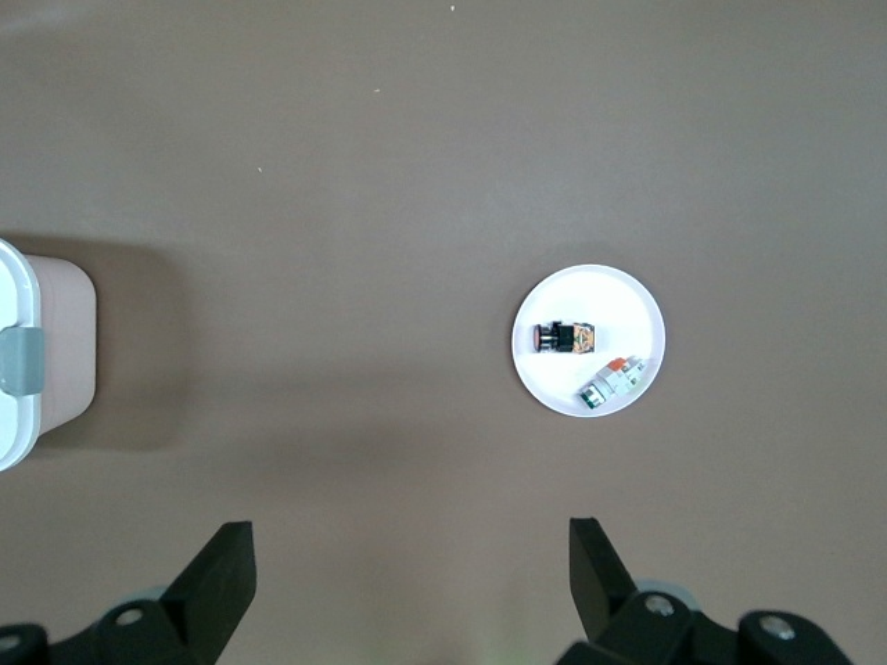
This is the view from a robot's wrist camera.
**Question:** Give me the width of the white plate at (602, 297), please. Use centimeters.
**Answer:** approx. 18.5 cm

